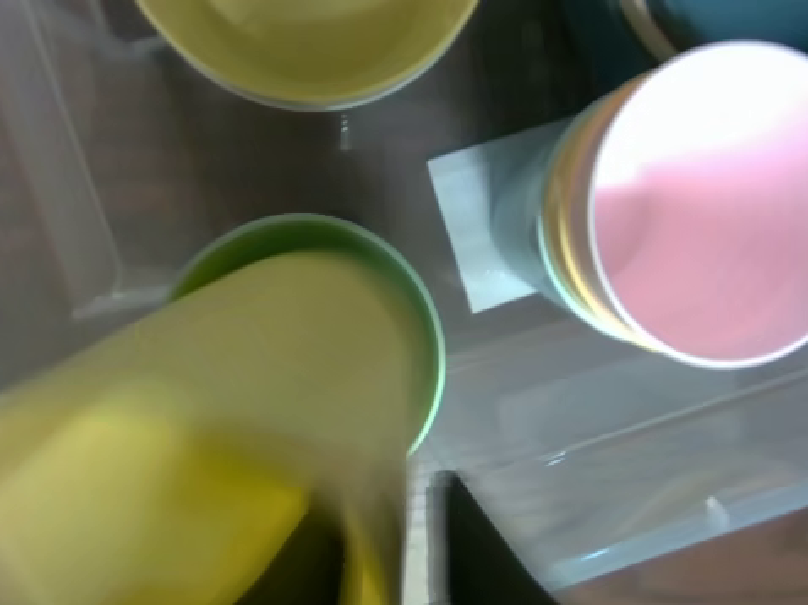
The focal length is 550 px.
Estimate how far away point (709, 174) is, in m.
0.179
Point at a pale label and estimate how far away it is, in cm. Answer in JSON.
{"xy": [472, 220], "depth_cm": 24.7}
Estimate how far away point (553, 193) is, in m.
0.153
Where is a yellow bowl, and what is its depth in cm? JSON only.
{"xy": [294, 41], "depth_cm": 20.8}
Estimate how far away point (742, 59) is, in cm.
12.8
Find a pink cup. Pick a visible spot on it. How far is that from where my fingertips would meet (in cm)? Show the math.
Where the fingertips would meet: at (377, 499), depth: about 9.5 cm
Pink cup: at (732, 201), depth: about 17.1 cm
Ahead = object depth - fingertip depth = 17.1 - 9.5 = 7.6 cm
Right of the fingertips: about 11.1 cm
Down from the fingertips: about -6.6 cm
Distance = sqrt(ahead^2 + right^2 + down^2) = sqrt(7.6^2 + 11.1^2 + (-6.6)^2) = 15.0 cm
